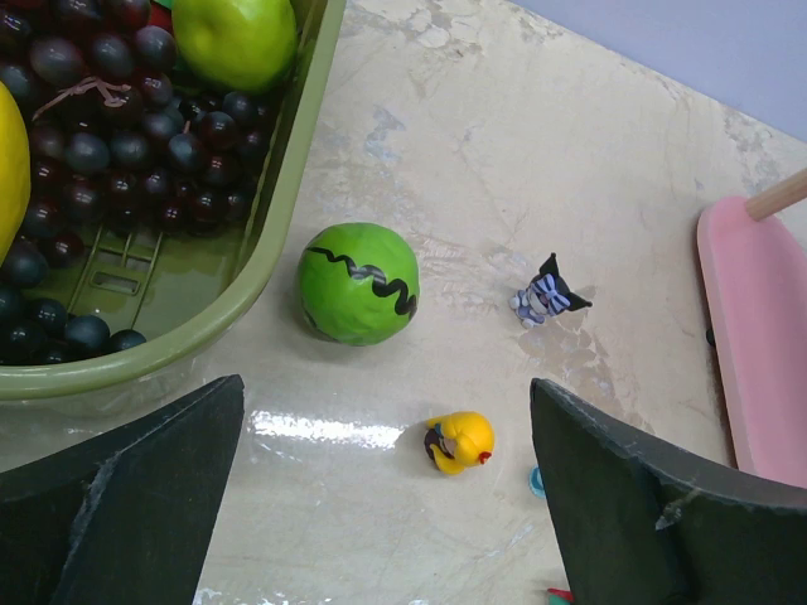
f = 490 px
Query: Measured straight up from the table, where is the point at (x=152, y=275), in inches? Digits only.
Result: 0.9
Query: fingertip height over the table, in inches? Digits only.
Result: 7.6
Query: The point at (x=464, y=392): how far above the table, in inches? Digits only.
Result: 0.0
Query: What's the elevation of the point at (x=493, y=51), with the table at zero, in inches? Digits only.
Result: 0.0
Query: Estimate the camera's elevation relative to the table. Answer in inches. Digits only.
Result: 13.0
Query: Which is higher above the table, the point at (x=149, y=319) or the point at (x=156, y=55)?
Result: point at (x=156, y=55)
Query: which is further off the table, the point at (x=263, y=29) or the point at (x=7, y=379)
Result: point at (x=7, y=379)
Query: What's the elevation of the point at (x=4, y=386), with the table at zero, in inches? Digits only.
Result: 6.7
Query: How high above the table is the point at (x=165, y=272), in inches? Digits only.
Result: 0.9
